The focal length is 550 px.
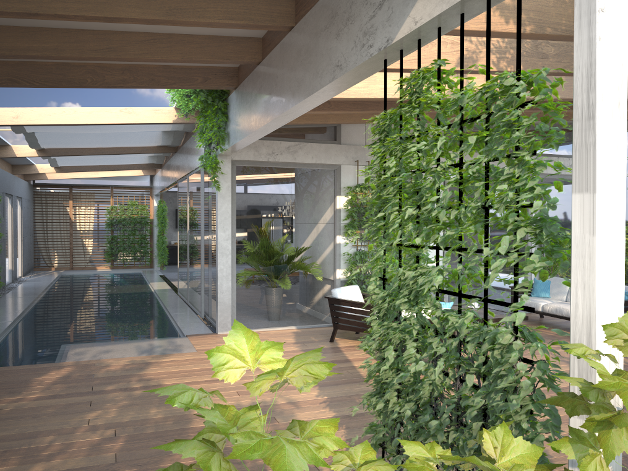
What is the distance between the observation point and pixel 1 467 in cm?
376

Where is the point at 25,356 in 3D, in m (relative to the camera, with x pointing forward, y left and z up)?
(7.28, 3.83, -1.60)

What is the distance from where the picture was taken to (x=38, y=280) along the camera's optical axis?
1612 cm

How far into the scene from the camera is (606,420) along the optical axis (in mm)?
1223

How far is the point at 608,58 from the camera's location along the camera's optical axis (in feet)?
6.15

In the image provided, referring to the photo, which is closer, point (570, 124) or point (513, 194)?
point (513, 194)

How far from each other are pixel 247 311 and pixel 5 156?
24.3 ft

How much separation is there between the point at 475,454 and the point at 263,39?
4.72m

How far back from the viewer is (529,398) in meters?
2.26

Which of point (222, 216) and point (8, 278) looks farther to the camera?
point (8, 278)

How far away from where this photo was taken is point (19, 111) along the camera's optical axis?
8.48 meters

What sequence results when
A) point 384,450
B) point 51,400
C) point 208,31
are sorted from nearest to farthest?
point 384,450, point 51,400, point 208,31

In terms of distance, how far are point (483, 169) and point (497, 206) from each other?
26cm

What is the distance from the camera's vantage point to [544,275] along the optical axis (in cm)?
224

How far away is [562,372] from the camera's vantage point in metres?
2.25

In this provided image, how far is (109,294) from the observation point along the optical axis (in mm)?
13667

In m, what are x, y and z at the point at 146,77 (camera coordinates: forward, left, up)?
(6.62, 2.02, 1.91)

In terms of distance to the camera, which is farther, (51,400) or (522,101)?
(51,400)

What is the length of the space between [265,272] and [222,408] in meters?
7.56

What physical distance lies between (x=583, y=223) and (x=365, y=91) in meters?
5.01

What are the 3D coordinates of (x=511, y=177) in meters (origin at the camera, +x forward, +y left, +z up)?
(2.38, -0.86, 0.25)

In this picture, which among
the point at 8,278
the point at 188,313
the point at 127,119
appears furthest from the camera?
the point at 8,278

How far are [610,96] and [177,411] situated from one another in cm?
426
